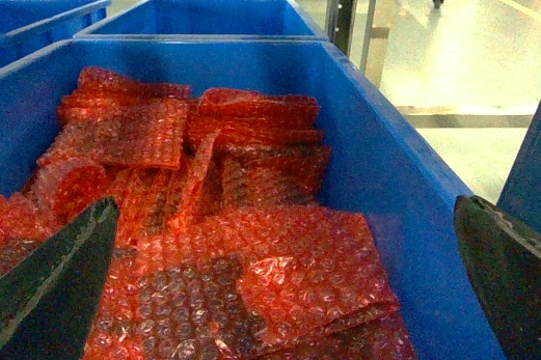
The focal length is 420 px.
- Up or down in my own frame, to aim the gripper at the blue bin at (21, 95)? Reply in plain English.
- To aim directly at the blue bin at (21, 95), the end effector must shift, in its own frame, down.
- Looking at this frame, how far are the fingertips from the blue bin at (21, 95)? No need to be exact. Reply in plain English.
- It measures 394mm.
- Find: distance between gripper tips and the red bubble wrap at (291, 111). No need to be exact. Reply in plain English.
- The fingertips are 376mm from the red bubble wrap at (291, 111).
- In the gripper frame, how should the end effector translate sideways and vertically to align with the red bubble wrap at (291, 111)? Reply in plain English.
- To line the gripper up with the red bubble wrap at (291, 111) in its own frame, it should move 38mm to the right and 158mm down.
